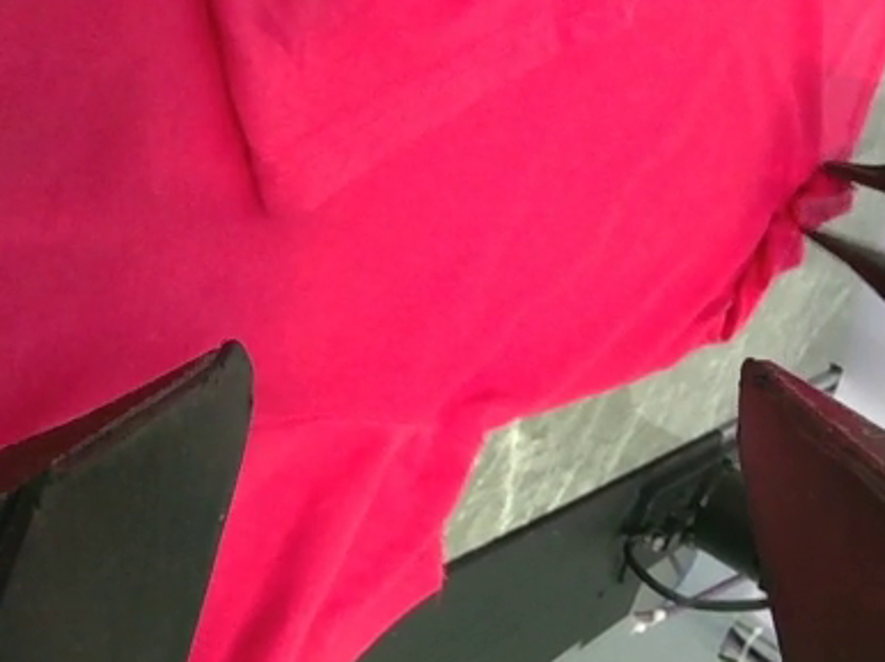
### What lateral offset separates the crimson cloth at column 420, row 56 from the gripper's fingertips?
2.7 cm to the left

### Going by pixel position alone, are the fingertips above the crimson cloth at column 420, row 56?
no

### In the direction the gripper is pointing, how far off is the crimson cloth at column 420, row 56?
13.2 cm

